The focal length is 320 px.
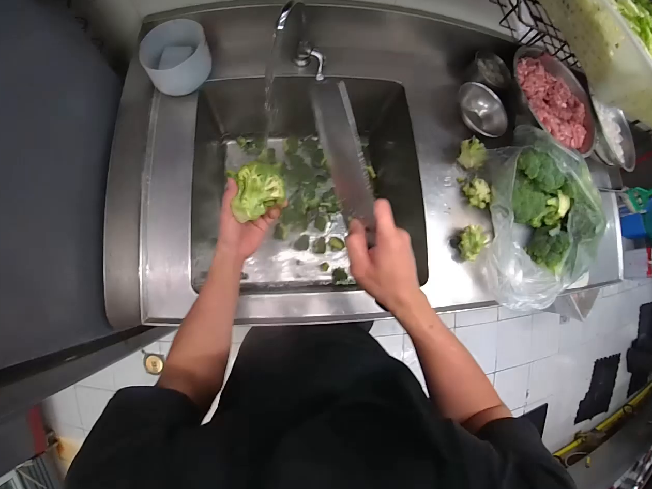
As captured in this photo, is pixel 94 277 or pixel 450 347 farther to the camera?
pixel 94 277

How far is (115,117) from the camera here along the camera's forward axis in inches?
18.41

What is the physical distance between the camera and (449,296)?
28.64 inches

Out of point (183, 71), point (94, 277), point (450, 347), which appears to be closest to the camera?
point (450, 347)

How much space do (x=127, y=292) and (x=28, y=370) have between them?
11.53 inches

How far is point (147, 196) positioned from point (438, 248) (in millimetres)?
665

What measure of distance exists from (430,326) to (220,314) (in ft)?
1.00

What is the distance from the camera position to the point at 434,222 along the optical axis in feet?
2.30

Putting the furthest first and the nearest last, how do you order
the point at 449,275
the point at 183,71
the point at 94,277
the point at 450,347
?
the point at 449,275 → the point at 183,71 → the point at 94,277 → the point at 450,347

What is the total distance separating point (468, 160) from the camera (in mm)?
673

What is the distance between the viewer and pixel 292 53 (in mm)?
673

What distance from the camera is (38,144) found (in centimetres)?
36.9

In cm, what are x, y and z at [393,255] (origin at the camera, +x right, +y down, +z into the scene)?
(7.6, 1.2, 35.5)

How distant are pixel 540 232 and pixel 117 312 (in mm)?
945

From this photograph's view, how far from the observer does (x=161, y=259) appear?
601mm

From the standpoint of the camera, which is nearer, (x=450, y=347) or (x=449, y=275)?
(x=450, y=347)

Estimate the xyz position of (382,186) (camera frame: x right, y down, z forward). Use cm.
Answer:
(19.1, -19.3, 105.3)

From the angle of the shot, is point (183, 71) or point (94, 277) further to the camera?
point (183, 71)

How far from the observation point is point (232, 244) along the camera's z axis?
0.52 metres

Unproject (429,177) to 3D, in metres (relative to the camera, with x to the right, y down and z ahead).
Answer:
(0.244, -0.156, 0.706)

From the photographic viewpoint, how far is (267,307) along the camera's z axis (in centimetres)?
63.7

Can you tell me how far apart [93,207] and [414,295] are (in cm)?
52.3

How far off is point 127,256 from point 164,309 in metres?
0.14
